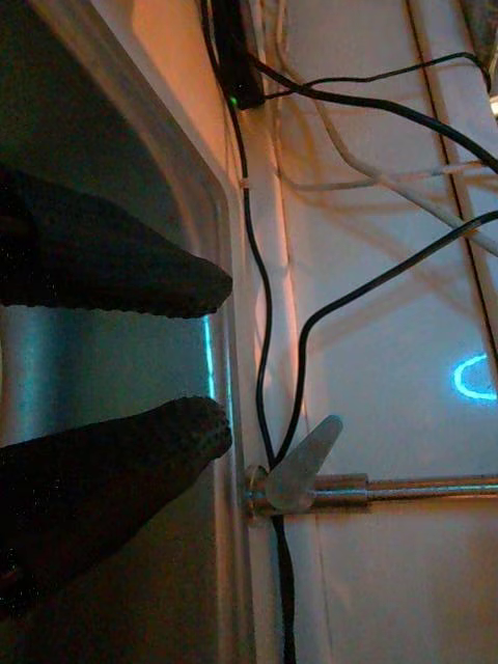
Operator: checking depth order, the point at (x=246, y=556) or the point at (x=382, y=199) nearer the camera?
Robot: the point at (x=246, y=556)
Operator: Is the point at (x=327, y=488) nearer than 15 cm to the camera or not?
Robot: no
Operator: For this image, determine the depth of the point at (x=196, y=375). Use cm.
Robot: 30.1 cm
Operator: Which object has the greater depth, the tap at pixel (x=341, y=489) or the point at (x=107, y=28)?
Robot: the tap at pixel (x=341, y=489)
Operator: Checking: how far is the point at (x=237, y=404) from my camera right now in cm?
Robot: 31.7 cm
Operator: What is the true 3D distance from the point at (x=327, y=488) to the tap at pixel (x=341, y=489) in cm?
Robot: 1.0 cm
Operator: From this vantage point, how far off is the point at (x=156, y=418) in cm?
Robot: 9.1 cm
